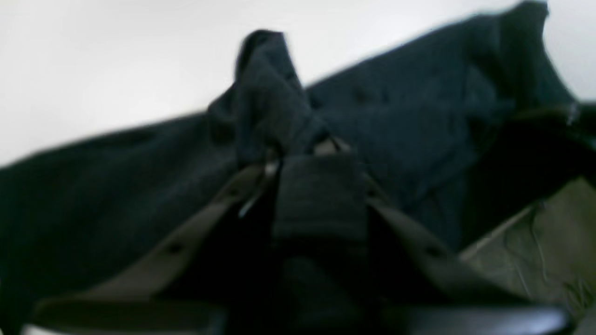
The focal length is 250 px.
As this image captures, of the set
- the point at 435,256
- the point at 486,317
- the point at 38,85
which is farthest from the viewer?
the point at 38,85

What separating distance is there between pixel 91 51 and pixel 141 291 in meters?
0.20

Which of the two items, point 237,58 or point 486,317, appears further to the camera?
point 237,58

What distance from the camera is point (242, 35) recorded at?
0.20m

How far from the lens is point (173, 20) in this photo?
0.623 ft

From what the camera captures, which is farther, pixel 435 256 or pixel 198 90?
pixel 198 90

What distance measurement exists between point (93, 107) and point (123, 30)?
0.200 feet

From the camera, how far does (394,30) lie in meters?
0.22

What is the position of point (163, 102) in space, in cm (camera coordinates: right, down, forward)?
(-10.1, -4.9, 18.1)

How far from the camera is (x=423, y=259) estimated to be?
0.202 feet

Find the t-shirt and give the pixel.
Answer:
(419, 107)

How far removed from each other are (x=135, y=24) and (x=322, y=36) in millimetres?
143

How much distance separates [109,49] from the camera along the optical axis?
18.0 cm

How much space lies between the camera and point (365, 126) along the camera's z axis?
7.25 inches

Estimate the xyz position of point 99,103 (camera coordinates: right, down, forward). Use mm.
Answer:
(-142, -47, 174)

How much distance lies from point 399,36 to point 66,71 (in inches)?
10.13

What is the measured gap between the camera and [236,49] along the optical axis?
194 millimetres

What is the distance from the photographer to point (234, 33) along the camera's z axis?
7.73 inches
